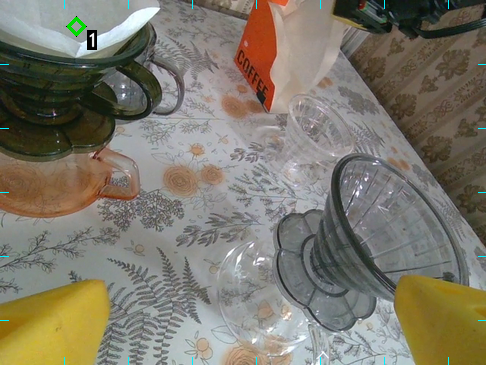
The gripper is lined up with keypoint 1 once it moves 10cm to the left and 8cm up.
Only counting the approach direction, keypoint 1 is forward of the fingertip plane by 13cm.
